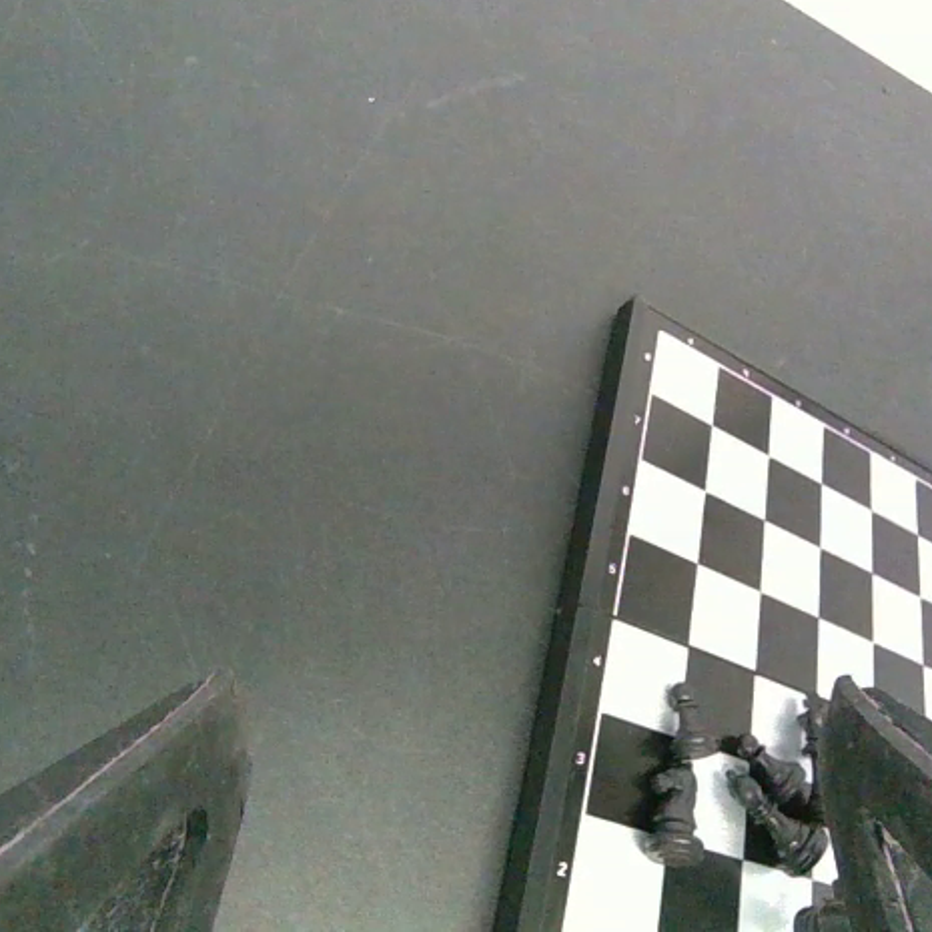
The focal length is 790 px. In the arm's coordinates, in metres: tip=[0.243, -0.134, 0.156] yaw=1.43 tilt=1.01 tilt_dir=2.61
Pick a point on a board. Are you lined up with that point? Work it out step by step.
Board: at (762, 552)
Where the gripper would land if lowered straight down: (256, 781)
Offset right in the image ≈ 0.179 m
Offset up in the image ≈ 0.092 m
Image right, in the arm's axes = (cos(yaw), sin(yaw)) = (cos(1.43), sin(1.43)) = (0.140, 0.990)
Image up, in the arm's axes = (-sin(yaw), cos(yaw)) = (-0.990, 0.140)
Move = offset right * image right + offset up * image up = 0.179 * (0.140, 0.990) + 0.092 * (-0.990, 0.140) = (-0.066, 0.190) m
New position = tip + move = (0.243, -0.134) + (-0.066, 0.190) = (0.177, 0.056) m
Length of the move = sqrt((-0.066)^2 + 0.190^2) = 0.201 m
Lined up (within 0.02 m)? 0.201 >= 0.02, so no
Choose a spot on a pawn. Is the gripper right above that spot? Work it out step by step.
Pawn: at (692, 742)
Where the gripper would land if lowered straight down: (256, 781)
Offset right in the image ≈ 0.128 m
Offset up in the image ≈ 0.016 m
Image right, in the arm's axes = (cos(yaw), sin(yaw)) = (cos(1.43), sin(1.43)) = (0.140, 0.990)
Image up, in the arm's axes = (-sin(yaw), cos(yaw)) = (-0.990, 0.140)
Move = offset right * image right + offset up * image up = 0.128 * (0.140, 0.990) + 0.016 * (-0.990, 0.140) = (0.002, 0.129) m
New position = tip + move = (0.243, -0.134) + (0.002, 0.129) = (0.245, -0.005) m
Length of the move = sqrt(0.002^2 + 0.129^2) = 0.129 m
Lined up (within 0.02 m)? 0.129 >= 0.02, so no
